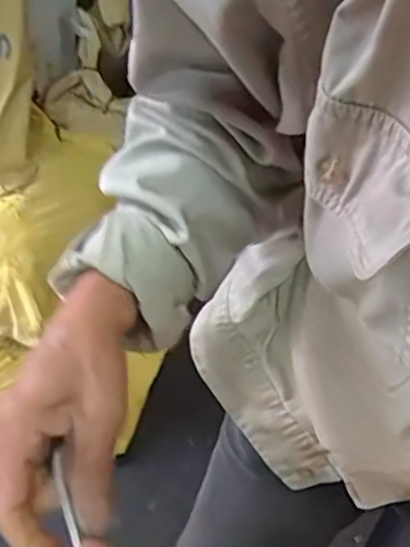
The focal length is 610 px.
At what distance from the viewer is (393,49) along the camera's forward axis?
20.9 centimetres

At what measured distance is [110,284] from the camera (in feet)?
1.059

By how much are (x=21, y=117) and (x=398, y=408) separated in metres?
1.132

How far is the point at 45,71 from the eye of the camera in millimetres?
1655

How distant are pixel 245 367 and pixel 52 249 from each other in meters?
0.789

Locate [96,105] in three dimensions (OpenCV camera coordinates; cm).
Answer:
(-28.9, -44.9, 160.1)

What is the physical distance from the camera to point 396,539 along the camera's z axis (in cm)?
56.2

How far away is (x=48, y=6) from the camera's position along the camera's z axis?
1487mm

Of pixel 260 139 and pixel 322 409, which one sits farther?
pixel 322 409

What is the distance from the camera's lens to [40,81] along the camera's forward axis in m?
1.664

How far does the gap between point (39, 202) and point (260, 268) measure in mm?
881

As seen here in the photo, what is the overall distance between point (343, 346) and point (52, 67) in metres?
1.525

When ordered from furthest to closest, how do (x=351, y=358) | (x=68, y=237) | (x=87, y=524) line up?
1. (x=68, y=237)
2. (x=351, y=358)
3. (x=87, y=524)

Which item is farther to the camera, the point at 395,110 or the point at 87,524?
the point at 87,524

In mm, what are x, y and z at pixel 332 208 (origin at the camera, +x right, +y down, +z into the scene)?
(53, -28, 264)

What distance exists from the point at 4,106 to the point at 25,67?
9.6cm

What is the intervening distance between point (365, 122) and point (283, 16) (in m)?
0.055

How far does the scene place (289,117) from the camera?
314mm

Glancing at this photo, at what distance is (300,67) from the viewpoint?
0.277m

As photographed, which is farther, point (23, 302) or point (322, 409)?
point (23, 302)

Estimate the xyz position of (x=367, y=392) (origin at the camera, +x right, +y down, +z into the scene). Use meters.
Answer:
(0.094, 0.069, 0.376)

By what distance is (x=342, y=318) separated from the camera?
0.383 m

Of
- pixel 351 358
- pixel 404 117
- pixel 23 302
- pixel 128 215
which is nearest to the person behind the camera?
pixel 404 117
